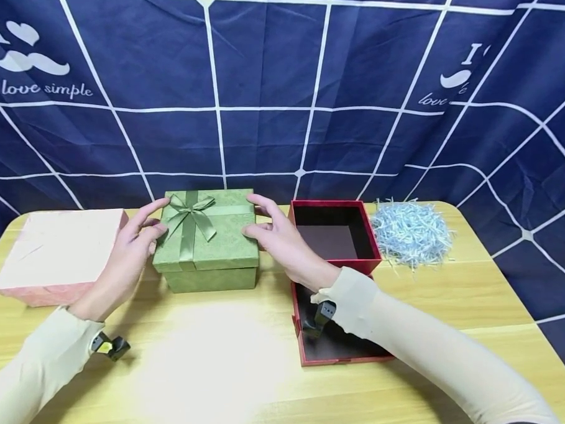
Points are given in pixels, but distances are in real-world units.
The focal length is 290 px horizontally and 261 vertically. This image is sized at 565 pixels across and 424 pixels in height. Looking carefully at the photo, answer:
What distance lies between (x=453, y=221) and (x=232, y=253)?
560mm

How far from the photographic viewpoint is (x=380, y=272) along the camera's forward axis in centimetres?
59.7

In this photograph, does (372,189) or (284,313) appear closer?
(284,313)

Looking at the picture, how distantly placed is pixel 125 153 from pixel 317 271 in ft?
1.31

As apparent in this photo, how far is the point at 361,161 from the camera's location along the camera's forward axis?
0.58m

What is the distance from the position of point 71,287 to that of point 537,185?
0.79 metres

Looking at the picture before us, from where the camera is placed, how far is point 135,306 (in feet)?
1.63

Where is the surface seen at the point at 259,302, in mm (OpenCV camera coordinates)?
(-43, 185, 532)

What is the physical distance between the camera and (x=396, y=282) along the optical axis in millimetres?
583

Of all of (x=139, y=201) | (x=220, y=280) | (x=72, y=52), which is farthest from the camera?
(x=139, y=201)

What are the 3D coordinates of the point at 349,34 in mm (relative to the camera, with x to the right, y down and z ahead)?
(91, -269, 393)

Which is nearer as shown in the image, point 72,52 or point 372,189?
point 72,52

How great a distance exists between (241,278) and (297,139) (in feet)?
0.96

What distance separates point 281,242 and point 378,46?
34.0 cm

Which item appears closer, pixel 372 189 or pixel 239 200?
pixel 239 200

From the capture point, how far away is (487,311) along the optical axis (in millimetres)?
559

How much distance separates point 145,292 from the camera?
0.52m

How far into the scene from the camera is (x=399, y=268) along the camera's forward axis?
1.989 ft

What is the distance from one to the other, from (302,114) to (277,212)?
0.20 metres

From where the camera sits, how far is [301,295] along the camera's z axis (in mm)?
499

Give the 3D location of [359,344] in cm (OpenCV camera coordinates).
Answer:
(12.8, 24.5, 48.8)

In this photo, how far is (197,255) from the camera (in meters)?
0.41

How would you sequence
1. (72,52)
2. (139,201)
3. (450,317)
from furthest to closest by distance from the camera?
1. (139,201)
2. (450,317)
3. (72,52)
